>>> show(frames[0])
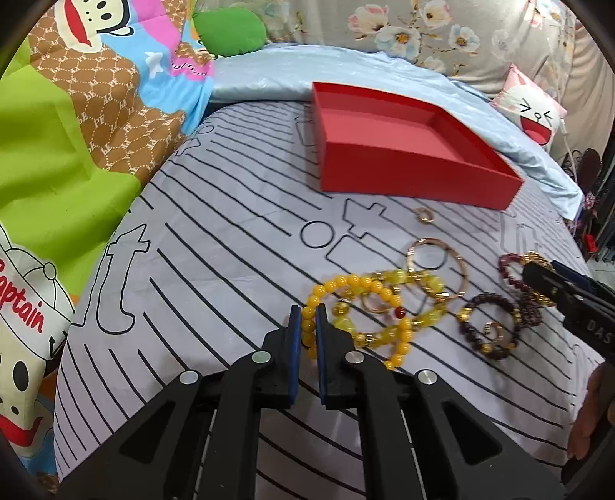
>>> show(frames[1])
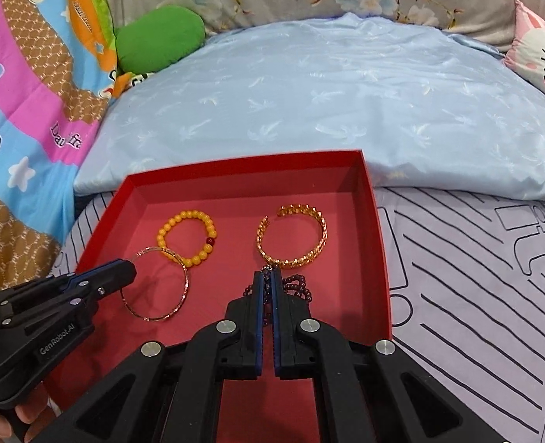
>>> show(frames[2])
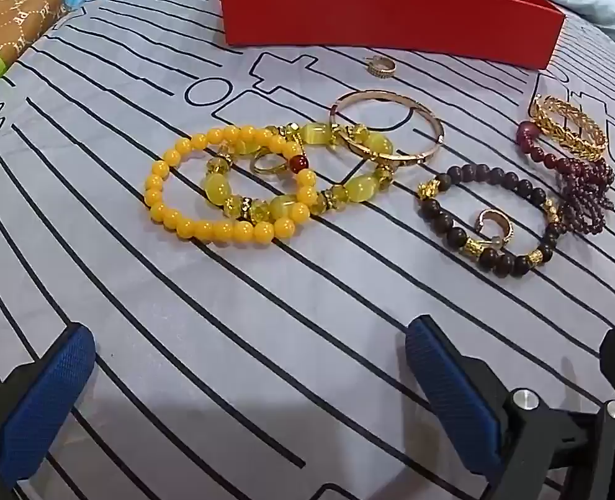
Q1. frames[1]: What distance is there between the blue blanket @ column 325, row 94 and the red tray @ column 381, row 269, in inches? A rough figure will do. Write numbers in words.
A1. Ten inches

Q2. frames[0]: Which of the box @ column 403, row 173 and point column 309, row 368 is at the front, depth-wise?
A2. Point column 309, row 368

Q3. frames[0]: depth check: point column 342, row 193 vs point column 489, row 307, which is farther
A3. Point column 342, row 193

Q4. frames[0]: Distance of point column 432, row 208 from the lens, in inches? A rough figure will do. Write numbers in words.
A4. Eight inches

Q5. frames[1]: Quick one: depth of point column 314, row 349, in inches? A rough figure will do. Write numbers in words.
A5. Three inches

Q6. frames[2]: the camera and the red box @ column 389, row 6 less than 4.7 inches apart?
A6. Nope

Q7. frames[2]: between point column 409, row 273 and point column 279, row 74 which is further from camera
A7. Point column 279, row 74

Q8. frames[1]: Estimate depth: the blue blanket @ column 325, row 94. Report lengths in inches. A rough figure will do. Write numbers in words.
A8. Eleven inches

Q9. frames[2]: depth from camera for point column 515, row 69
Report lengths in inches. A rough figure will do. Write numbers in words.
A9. Nine inches

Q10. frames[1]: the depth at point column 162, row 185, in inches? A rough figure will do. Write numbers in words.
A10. Nine inches

